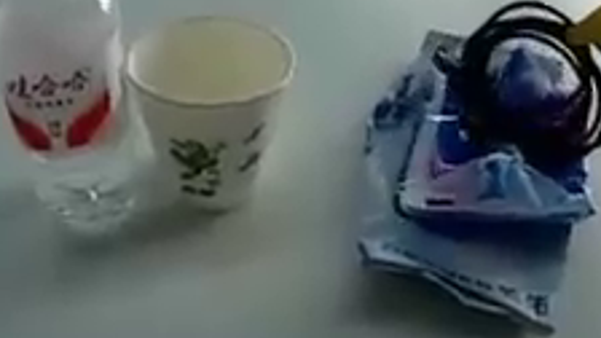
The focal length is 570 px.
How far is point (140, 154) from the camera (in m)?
0.298
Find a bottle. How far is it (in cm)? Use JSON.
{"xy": [52, 20], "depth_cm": 17.8}
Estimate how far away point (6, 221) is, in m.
0.251
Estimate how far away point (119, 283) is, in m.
0.242
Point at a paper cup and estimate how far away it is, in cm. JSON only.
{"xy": [207, 79], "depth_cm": 27.2}
